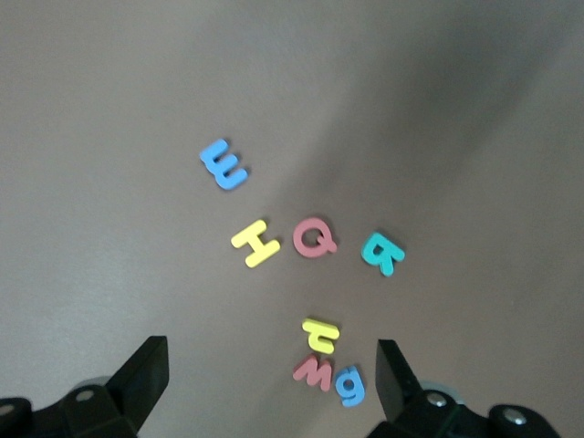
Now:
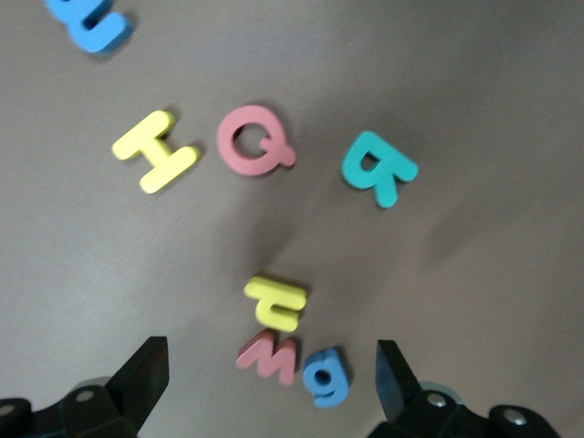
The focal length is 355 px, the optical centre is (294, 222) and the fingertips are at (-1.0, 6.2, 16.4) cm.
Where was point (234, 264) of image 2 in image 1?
[297, 310]
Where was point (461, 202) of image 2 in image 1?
[429, 273]
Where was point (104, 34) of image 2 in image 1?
[234, 179]
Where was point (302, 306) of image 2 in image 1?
[336, 337]
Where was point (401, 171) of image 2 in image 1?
[396, 255]
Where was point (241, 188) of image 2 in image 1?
[304, 265]
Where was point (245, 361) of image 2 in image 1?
[300, 375]
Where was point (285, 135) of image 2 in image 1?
[331, 234]
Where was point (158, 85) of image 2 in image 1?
[259, 205]
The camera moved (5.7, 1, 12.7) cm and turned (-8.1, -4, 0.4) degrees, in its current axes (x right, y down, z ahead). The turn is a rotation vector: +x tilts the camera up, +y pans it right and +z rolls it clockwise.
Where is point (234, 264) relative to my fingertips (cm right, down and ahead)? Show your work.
In image 1: (297, 310)
Lens distortion: small
Without the rotation = (297, 310) rotated by (8.1, 4, -0.4) degrees = (322, 258)
Disparity in x = 322 - 234 = 88 px
Pixels from centre = 322 - 294 = 28 px
Depth = (focal length * move right - pixels from centre * move ahead) / disparity = (355 * 5.7 - 28 * 12.7) / 88 = (2023.5 - 355.6) / 88 = 1667.9 / 88 = 19.0 cm
Right of the camera = (x - centre x) * depth / focal length = (234 - 294) * 19.0 / 355 = -3.2 cm
Down from the camera = (y - centre y) * depth / focal length = (264 - 222) * 19.0 / 355 = 2.2 cm
From the fingertips = (right, down, depth) - fingertips = (-3.2, 2.2, 19.0) - (-1.0, 6.2, 16.4) = (-2.2, -4.0, 2.6) cm
Between the fingers? no
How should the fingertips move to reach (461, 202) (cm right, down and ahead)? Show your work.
In image 1: (429, 273)
Lens distortion: small
Without the rotation = (429, 273) rotated by (8.1, 4, -0.4) degrees = (457, 222)
Disparity in y = 222 - 202 = 20 px
Pixels from centre = 222 - 222 = 0 px
Depth = (focal length * move down - pixels from centre * move ahead) / disparity = (355 * 1 - 0 * 12.7) / 20 = (355 - 0) / 20 = 355 / 20 = 17.8 cm
Right of the camera = (x - centre x) * depth / focal length = (461 - 294) * 17.8 / 355 = 8.4 cm
Down from the camera = (y - centre y) * depth / focal length = (202 - 222) * 17.8 / 355 = -1.0 cm
From the fingertips = (right, down, depth) - fingertips = (8.4, -1.0, 17.8) - (-1.0, 6.2, 16.4) = (9.4, -7.2, 1.4) cm
Between the fingers? no
